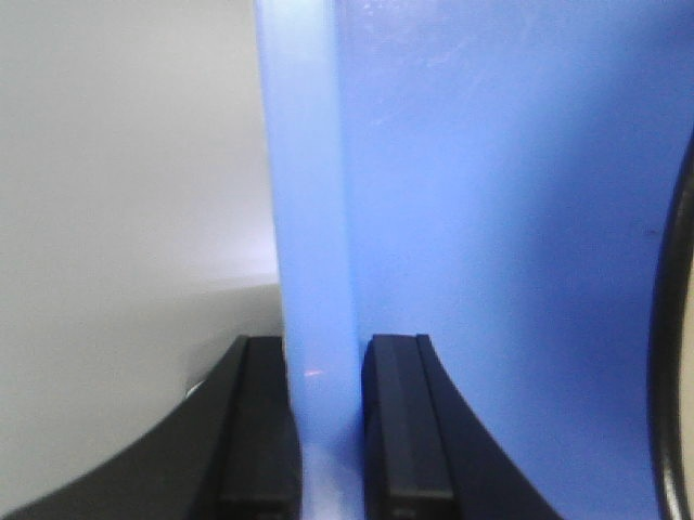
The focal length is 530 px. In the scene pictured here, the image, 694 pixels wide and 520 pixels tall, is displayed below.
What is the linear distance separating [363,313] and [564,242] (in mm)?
69

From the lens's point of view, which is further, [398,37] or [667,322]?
[398,37]

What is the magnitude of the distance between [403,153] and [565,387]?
3.70 inches

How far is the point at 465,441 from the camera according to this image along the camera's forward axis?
3.00 inches

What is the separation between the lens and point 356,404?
9.2cm

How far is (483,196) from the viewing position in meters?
0.166

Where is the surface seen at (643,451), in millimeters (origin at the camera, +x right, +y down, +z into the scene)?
(104, 72, 182)

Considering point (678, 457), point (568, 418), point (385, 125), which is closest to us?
point (678, 457)

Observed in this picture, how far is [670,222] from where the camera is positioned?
107mm

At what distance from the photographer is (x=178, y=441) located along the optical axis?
73 millimetres

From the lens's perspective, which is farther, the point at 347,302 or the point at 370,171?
the point at 370,171

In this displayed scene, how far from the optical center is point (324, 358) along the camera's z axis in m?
0.089

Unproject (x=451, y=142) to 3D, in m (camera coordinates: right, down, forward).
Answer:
(0.035, -0.029, 0.162)

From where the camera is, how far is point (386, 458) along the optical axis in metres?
0.072

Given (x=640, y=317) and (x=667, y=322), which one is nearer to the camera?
(x=667, y=322)

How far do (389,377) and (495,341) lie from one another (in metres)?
0.092

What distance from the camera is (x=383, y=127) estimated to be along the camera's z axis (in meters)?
0.159

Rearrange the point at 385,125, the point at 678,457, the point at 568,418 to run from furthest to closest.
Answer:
the point at 568,418 > the point at 385,125 > the point at 678,457

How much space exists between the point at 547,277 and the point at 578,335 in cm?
2.4

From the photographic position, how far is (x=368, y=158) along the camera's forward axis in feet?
0.542

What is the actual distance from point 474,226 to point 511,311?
0.099 ft

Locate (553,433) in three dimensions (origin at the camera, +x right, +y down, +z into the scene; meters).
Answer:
(0.072, 0.065, 0.180)
